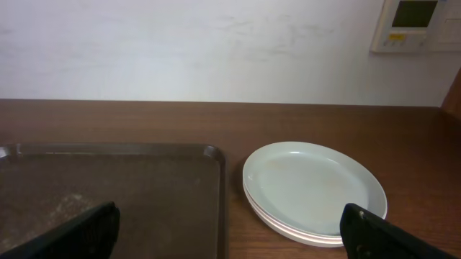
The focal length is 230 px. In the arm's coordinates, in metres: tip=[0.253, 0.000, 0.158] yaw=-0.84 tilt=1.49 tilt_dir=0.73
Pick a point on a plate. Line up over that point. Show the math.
Plate: pixel (305, 179)
Where the gripper would land: below the picture
Error right in the picture: about 0.117 m
Error up in the picture: about 0.208 m
Picture right, in the arm's axes = (cos(yaw), sin(yaw)) = (cos(-0.84), sin(-0.84)) = (0.667, -0.745)
Picture up, in the arm's axes = (-sin(yaw), cos(yaw)) = (0.745, 0.667)
Move = error right * picture right + error up * picture up = 0.117 * (0.667, -0.745) + 0.208 * (0.745, 0.667) = (0.233, 0.052) m
Target = tip + move = (0.253, 0.000) + (0.233, 0.052) = (0.486, 0.052) m
Distance to move = sqrt(0.233^2 + 0.052^2) = 0.239 m
Lined up already (within 0.02 m)? 0.239 >= 0.02, so no
